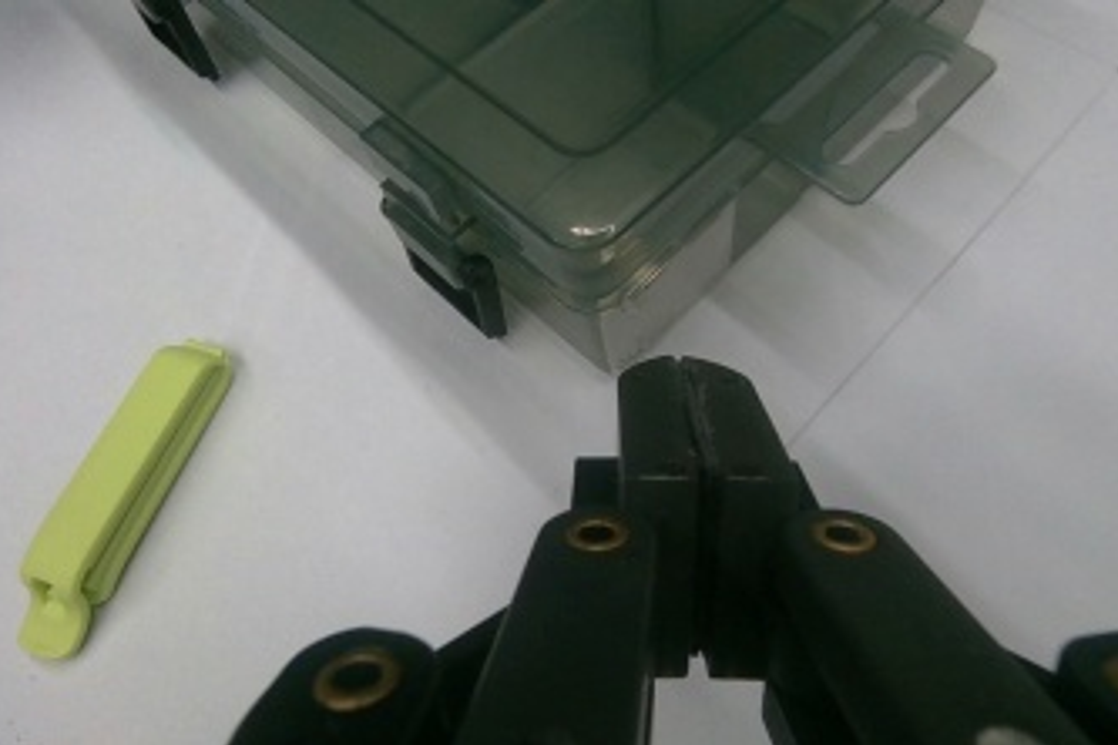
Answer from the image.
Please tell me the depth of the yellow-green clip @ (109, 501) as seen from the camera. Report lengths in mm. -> 139
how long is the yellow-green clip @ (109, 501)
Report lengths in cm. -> 6.7
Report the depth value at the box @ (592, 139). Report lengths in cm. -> 11.5
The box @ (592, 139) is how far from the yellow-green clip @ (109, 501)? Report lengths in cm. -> 11.5
